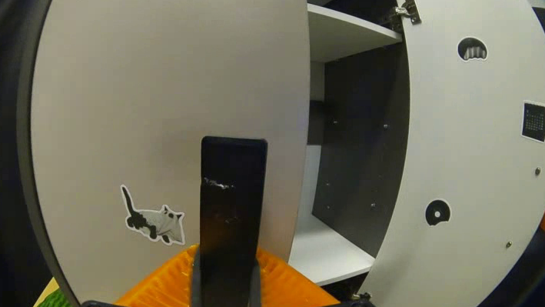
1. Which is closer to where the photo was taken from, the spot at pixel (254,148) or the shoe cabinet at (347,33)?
the spot at pixel (254,148)
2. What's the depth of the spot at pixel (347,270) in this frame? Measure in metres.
0.373 metres
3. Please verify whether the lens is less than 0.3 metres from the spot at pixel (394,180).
no
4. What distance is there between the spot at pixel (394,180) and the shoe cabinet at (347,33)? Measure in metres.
0.268 metres
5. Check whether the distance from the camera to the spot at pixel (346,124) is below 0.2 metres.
no
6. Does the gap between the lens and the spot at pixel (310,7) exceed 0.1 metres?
yes
